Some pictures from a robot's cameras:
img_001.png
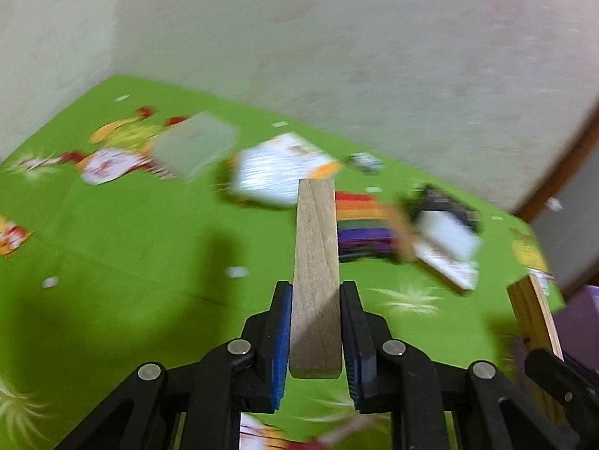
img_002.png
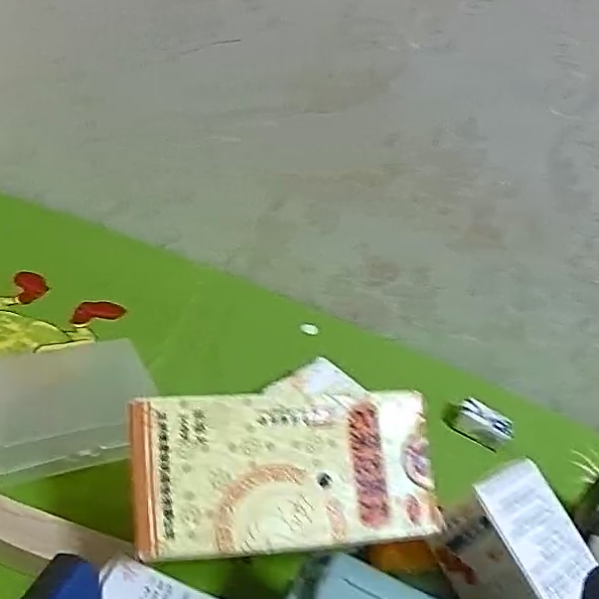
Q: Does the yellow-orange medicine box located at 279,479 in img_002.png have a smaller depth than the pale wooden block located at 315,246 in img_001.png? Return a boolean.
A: False
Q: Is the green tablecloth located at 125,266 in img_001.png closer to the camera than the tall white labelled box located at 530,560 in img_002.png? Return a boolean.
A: True
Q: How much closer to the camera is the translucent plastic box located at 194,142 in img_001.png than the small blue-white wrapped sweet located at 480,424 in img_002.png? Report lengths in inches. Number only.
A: 4.1
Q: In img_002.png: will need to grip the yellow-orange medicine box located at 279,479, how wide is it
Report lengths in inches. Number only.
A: 1.9
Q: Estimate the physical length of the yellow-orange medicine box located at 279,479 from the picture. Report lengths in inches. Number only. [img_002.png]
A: 3.8
